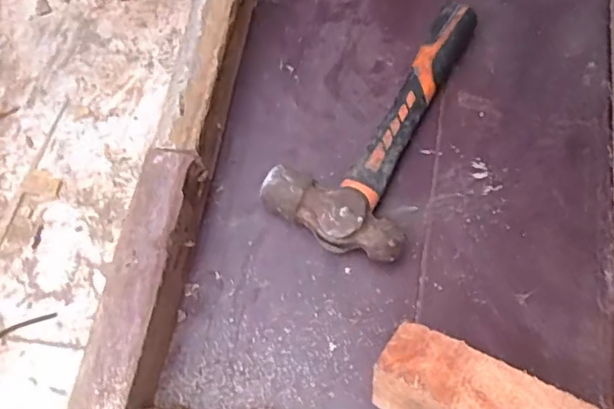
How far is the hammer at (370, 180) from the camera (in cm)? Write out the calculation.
Edges: (459, 4), (376, 263)
Real size across the line of sight ~ 23.2 cm
Size in pixels = sqrt((459 - 376)**2 + (263 - 4)**2) = 272 px
Focal length ~ 540 px
Depth = focal length * real size / size in pixels = 540 * 23.2 / 272 = 46.1 cm
